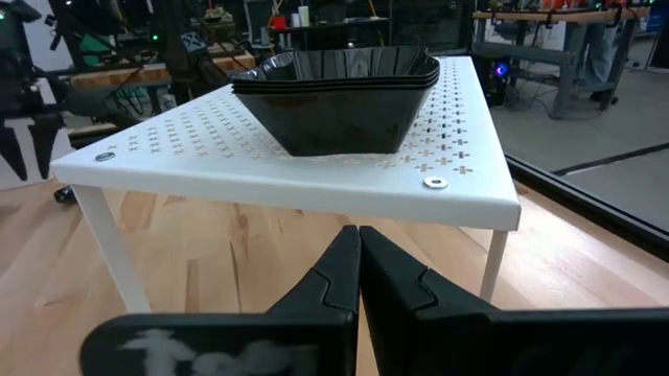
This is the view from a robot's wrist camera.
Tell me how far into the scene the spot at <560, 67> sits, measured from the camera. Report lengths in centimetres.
295.8 centimetres
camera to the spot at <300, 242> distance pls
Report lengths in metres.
0.353 metres
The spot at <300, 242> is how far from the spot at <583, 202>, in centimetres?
30.9 centimetres
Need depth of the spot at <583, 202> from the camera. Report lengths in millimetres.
364 millimetres
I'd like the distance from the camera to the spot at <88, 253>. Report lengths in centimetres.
35.9 centimetres
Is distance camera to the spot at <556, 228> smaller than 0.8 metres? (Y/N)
Y
